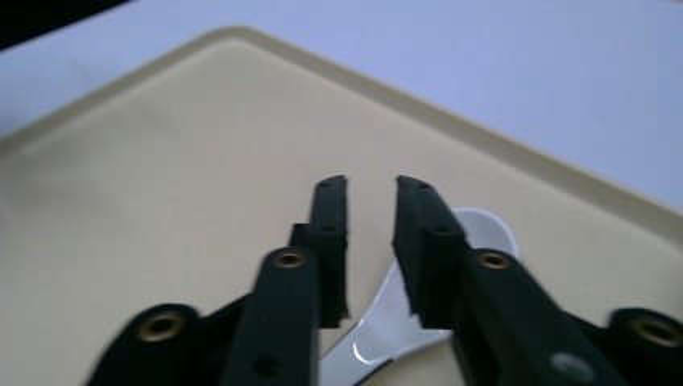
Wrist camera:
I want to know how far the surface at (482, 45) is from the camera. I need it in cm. ~26.6 cm.
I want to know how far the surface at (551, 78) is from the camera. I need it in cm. ~23.3 cm.
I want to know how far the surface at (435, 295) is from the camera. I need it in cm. ~7.7 cm.
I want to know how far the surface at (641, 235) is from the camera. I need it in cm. ~15.3 cm.
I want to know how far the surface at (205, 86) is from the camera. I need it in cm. ~27.8 cm.
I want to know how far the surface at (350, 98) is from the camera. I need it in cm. ~24.1 cm.
